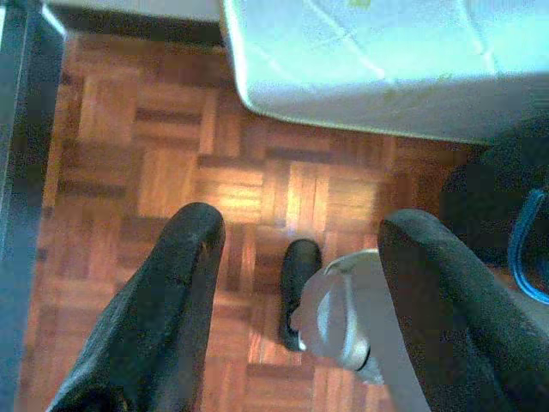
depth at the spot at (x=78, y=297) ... 60.2 centimetres
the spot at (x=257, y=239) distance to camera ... 63.0 centimetres
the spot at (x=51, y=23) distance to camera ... 59.5 centimetres
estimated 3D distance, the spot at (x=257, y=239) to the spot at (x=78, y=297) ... 32.6 centimetres
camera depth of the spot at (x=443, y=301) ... 7.0 centimetres
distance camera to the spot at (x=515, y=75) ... 38.7 centimetres
